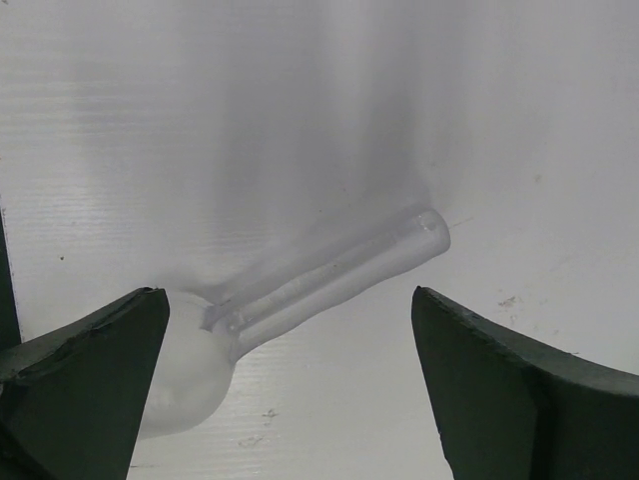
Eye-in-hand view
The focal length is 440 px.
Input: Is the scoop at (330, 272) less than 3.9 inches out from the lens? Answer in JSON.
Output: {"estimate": false}
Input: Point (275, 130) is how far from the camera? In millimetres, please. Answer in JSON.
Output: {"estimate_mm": 203}
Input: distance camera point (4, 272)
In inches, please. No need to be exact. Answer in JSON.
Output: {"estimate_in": 8}
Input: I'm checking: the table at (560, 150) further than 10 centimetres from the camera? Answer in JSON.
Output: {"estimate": true}
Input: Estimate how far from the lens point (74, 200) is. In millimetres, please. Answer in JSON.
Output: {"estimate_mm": 193}
